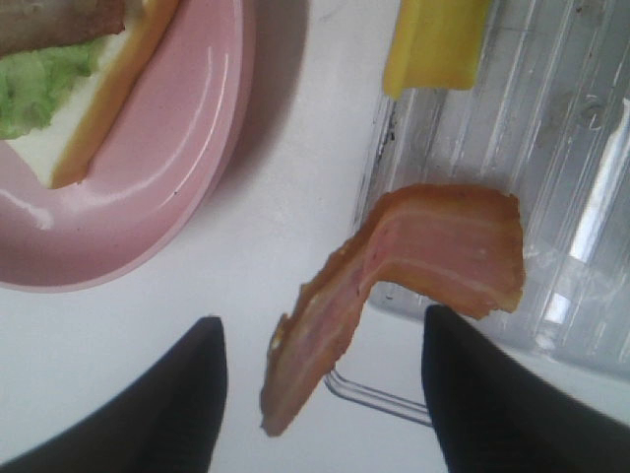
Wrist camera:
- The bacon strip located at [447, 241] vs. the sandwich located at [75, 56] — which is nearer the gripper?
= bacon strip
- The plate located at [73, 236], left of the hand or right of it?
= left
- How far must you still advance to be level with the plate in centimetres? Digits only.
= 10
